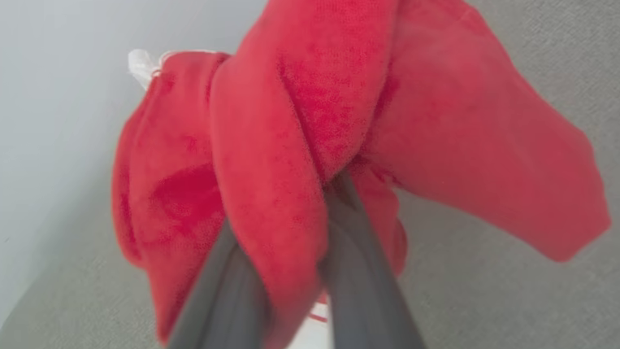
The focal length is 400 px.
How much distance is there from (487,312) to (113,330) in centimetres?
28.0

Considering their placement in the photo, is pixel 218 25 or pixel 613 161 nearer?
pixel 613 161

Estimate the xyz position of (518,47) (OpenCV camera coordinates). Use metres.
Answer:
(0.155, -0.094, 0.282)

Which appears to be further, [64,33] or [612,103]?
[64,33]

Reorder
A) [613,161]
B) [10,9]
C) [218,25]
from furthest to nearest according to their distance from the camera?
[218,25], [10,9], [613,161]

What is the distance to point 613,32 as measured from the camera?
0.859 ft

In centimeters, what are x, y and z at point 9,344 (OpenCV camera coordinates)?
(-27.5, 15.5, 37.5)

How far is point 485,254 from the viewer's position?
253 mm

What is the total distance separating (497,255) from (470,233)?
0.020 meters

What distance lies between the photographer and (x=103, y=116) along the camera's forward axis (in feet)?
1.511

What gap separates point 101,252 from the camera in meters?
0.366

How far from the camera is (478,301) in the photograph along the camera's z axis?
0.247 m

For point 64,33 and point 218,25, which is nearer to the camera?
point 64,33

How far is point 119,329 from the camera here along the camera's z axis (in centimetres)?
32.9

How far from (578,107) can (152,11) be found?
0.391 meters

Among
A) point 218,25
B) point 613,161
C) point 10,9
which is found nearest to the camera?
point 613,161

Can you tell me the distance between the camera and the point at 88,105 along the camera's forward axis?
438 mm

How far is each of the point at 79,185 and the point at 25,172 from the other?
0.072 m

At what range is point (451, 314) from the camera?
9.87 inches

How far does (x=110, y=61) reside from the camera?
0.410 m

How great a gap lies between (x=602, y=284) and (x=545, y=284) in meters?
0.030

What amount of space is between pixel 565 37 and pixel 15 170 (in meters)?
0.559

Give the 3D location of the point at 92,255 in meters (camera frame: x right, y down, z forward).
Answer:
(-0.197, 0.072, 0.369)
